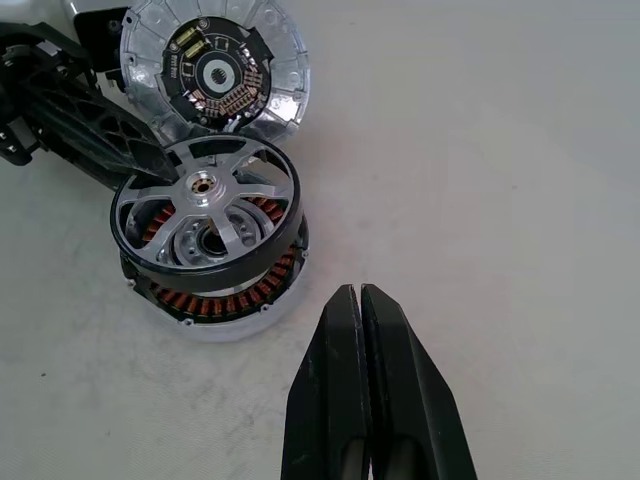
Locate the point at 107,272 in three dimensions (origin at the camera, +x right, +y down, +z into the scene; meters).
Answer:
(-0.108, 0.017, 0.203)

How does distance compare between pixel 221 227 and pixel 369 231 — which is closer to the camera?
pixel 221 227

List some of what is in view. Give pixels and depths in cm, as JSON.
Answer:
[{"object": "housing", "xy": [212, 250], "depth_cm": 16.9}, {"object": "rotor", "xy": [205, 206], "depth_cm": 17.1}]

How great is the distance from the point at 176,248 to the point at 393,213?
0.421 ft

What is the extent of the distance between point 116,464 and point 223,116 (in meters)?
0.16

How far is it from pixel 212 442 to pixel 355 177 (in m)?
0.17

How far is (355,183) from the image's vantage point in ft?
0.82

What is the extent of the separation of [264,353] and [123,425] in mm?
66

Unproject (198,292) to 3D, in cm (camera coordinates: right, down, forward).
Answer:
(-4.9, 2.2, 16.4)

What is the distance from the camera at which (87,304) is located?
0.631ft

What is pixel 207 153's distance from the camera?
0.19m

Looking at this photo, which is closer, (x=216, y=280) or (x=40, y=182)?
(x=216, y=280)

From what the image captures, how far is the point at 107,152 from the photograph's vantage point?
165mm

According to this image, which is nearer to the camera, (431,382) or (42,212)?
(431,382)

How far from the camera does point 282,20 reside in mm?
184

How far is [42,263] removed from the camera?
201 mm

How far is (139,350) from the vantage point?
0.604 feet

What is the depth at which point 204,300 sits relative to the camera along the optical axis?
0.17m
